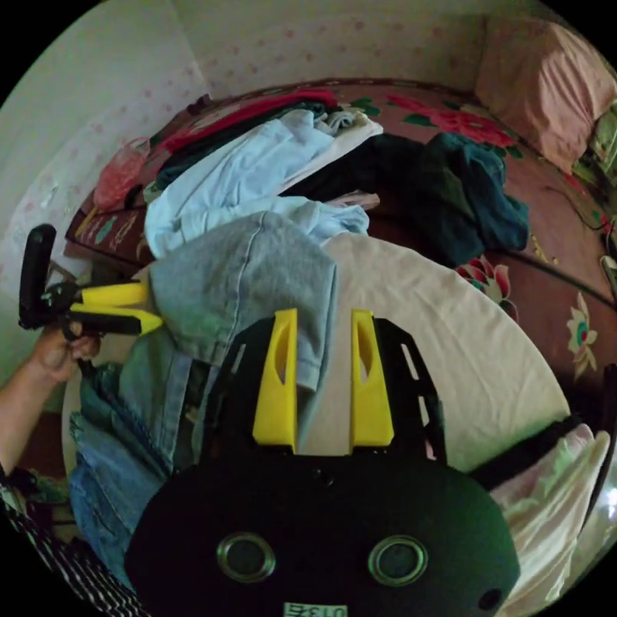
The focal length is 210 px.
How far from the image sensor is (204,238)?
267 millimetres

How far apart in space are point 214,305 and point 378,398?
20.8 centimetres

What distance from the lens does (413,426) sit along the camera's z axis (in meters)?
0.058

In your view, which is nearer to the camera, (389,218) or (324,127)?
(324,127)

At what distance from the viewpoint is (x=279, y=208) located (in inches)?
11.89

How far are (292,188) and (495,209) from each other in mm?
340

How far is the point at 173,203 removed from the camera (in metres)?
0.293

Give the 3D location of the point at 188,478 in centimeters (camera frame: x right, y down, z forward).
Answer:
(-3.4, 4.6, 4.2)

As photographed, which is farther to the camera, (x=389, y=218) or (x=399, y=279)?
(x=389, y=218)

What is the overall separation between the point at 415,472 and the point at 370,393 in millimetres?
33

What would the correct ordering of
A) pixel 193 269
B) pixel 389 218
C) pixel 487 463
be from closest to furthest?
pixel 487 463, pixel 193 269, pixel 389 218

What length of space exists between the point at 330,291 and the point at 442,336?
137mm

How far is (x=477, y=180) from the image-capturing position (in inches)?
9.21

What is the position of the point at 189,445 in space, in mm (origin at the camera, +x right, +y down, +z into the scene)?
(-149, 166, 206)

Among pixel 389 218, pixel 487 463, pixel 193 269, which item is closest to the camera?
pixel 487 463

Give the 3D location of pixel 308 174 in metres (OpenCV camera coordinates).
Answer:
(-0.002, -0.229, 0.322)

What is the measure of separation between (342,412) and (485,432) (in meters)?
0.164

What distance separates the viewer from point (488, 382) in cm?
17.5

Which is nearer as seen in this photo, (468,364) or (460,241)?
(468,364)

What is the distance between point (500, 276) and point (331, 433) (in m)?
0.366

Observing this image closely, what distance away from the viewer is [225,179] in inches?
11.18

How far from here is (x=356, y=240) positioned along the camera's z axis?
0.928 ft

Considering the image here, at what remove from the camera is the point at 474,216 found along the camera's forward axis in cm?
25.2
